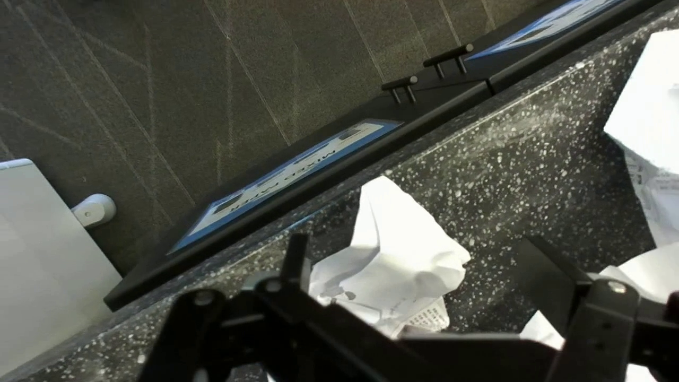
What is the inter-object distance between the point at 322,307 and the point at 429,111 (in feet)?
1.116

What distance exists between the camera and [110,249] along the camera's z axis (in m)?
1.063

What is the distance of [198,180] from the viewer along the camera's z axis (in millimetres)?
1047

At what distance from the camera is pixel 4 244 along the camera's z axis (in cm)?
75.8

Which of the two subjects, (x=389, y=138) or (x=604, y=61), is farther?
(x=389, y=138)

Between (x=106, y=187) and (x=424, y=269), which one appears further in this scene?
(x=106, y=187)

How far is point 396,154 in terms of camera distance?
0.244m

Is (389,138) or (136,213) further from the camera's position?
(136,213)

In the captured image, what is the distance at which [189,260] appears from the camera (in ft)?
1.294

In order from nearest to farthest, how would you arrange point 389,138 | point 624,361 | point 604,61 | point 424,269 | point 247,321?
1. point 624,361
2. point 247,321
3. point 424,269
4. point 604,61
5. point 389,138

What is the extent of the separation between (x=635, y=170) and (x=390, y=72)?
88.9cm

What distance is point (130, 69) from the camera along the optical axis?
0.981 meters

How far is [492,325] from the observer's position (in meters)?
0.250

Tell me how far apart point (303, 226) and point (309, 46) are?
0.887 meters

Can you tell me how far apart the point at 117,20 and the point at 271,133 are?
0.457 m

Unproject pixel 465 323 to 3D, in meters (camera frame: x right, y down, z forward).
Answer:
(0.079, 0.083, 0.247)

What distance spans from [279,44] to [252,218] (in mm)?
735

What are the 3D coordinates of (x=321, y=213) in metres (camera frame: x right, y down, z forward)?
(-0.011, 0.011, 0.221)

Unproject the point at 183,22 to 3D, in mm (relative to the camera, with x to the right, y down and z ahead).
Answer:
(-392, -427, 970)

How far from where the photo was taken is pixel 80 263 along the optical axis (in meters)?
0.919

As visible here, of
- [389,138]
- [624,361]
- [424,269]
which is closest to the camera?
[624,361]

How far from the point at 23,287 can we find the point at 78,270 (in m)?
0.158

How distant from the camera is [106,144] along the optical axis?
3.313 ft
